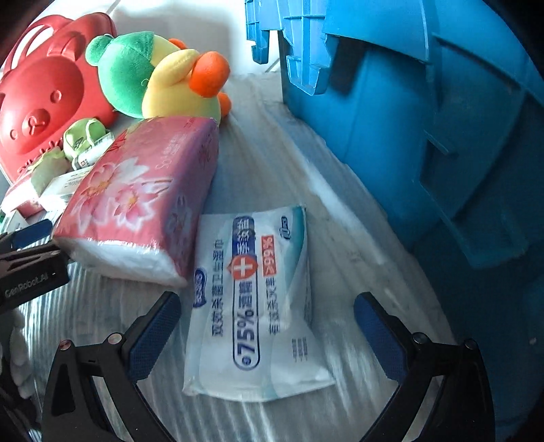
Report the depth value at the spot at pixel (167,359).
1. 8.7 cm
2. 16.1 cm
1.
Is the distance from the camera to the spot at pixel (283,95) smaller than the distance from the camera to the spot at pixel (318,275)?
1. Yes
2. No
2.
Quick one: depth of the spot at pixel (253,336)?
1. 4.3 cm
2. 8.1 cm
2.
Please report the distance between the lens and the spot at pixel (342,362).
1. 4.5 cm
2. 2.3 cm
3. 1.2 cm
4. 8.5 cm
4.
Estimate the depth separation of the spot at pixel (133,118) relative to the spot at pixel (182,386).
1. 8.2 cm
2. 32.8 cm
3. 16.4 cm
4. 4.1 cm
3.
